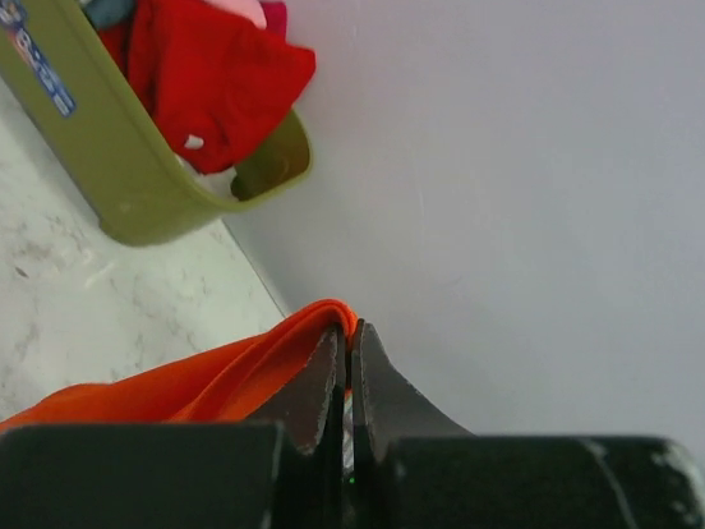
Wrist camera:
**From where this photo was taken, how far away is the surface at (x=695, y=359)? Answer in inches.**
25.2 inches

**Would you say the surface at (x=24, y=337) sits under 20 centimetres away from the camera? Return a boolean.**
false

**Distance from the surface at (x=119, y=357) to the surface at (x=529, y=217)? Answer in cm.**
51.7 centimetres

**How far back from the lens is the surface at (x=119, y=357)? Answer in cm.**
54.9 centimetres

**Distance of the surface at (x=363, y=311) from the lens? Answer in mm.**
791 millimetres

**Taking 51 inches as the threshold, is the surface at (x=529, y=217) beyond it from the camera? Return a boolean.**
false

